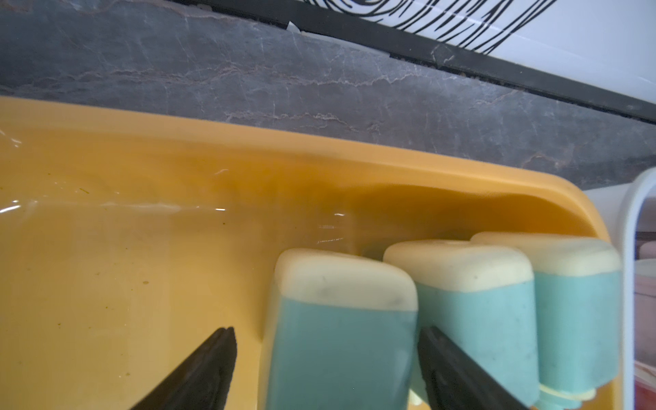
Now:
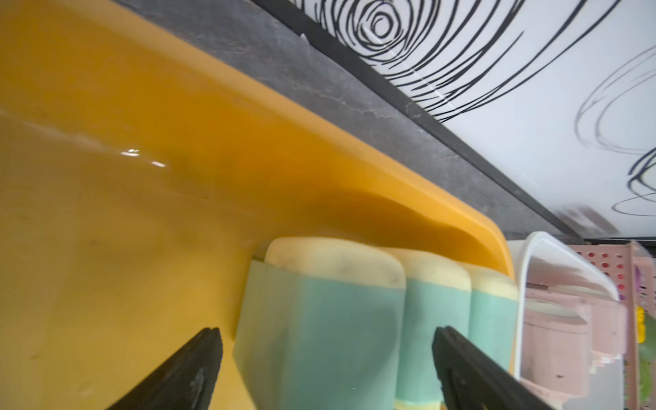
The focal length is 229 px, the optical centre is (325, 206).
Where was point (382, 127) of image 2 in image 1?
[399, 92]
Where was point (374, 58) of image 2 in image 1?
[379, 12]
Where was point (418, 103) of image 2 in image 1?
[449, 41]
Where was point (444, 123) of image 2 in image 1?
[491, 53]
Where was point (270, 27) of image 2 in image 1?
[250, 33]
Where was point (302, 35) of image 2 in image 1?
[290, 23]
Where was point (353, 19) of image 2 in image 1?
out of view
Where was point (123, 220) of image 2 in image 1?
[163, 259]
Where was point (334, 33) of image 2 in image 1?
[325, 4]
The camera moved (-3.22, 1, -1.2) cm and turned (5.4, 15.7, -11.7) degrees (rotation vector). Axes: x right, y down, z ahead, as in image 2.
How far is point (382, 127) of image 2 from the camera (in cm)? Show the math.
Same point in image 1: (399, 92)
Lens distortion: small
With the camera's turn undone = (399, 92) rotated by (-5.4, -15.7, 11.7) degrees = (350, 133)
Parallax in x = 350 - 382 = -32 px
Pixels from centre = 350 - 325 = 25 px
Depth = (focal length * move right - pixels from centre * move ahead) / parallax = (229 * (-3.22) - 25 * (-1.2)) / (-32) = (-737.38 - (-30)) / (-32) = -707.38 / (-32) = 22.1 cm
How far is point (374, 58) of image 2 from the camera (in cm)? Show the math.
Same point in image 1: (379, 12)
Lens distortion: small, but non-square pixels can throw off triangulation
Depth by eye ~ 23.1 cm
